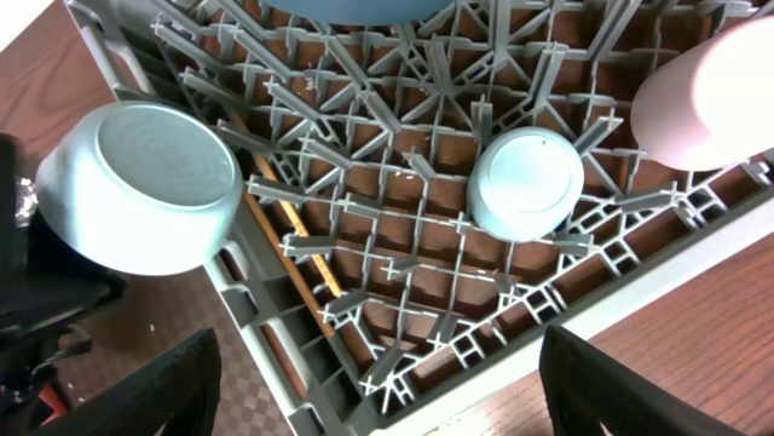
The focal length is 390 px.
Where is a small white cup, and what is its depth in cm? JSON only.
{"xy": [138, 181], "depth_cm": 22.2}
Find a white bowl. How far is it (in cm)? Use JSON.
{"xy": [525, 185], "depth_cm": 21.8}
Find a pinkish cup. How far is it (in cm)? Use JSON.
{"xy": [703, 113], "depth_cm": 18.4}
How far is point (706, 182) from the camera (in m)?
0.269
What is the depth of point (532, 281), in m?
0.308
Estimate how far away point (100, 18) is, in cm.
33.7
